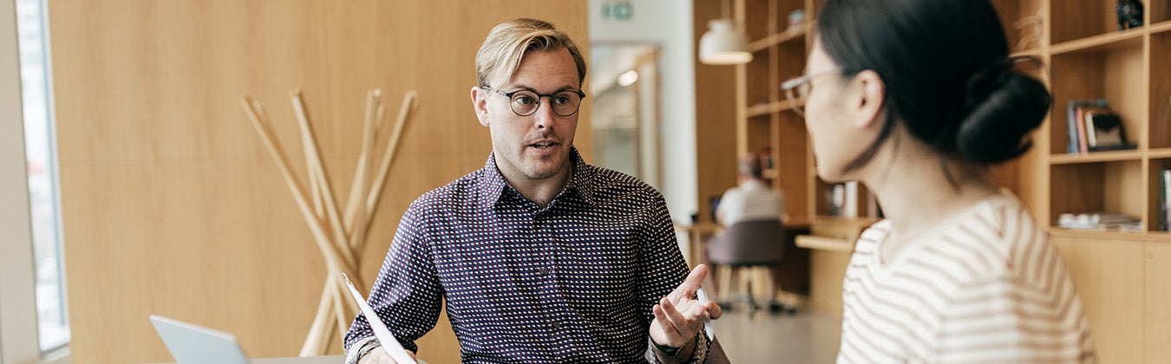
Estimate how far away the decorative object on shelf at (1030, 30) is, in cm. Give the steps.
Edge pixels: (1028, 15), (1028, 49)
Actual size ≈ 20.1 cm
Size in pixels = 49 - 15 = 34 px
Focal length ≈ 840 px
Distance = focal length × actual size / size in pixels = 840 × 20.1 / 34 = 496.6 cm
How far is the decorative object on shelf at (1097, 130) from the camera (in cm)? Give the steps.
Edge pixels: (1067, 145), (1136, 145)
Actual size ≈ 36.9 cm
Size in pixels = 1136 - 1067 = 69 px
Distance = focal length × actual size / size in pixels = 840 × 36.9 / 69 = 449.2 cm
